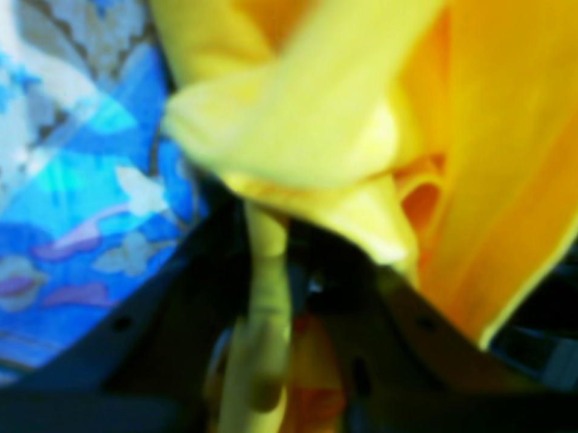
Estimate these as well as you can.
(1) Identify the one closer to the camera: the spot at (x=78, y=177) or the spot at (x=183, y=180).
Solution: the spot at (x=78, y=177)
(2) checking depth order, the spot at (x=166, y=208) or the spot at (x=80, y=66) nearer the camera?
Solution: the spot at (x=80, y=66)
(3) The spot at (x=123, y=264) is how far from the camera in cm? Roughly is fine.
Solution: ~9 cm
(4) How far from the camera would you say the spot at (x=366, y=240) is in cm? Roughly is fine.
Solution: ~9 cm
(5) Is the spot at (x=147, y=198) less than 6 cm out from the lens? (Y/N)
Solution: N
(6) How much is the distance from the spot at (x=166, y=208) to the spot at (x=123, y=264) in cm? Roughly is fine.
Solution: ~2 cm
